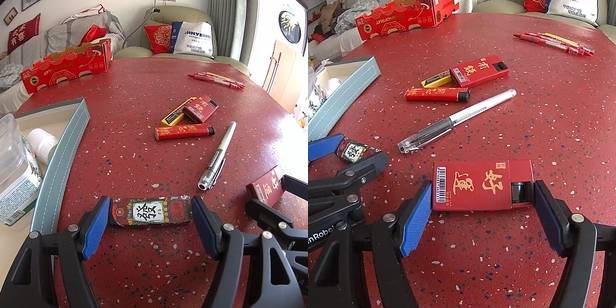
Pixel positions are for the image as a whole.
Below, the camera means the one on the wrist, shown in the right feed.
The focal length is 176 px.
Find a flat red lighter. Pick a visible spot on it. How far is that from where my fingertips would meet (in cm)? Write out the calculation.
Where the fingertips would meet: at (485, 185), depth: about 12.9 cm
Flat red lighter: at (479, 186), depth: about 11.0 cm
Forward = object depth - fingertip depth = 11.0 - 12.9 = -1.9 cm
Right of the fingertips: about -0.4 cm
Down from the fingertips: about -0.5 cm
Total distance = sqrt(forward^2 + right^2 + down^2) = sqrt((-1.9)^2 + (-0.4)^2 + (-0.5)^2) = 2.0 cm
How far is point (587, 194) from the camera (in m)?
0.117
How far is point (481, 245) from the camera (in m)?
0.100
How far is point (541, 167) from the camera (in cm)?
13.5
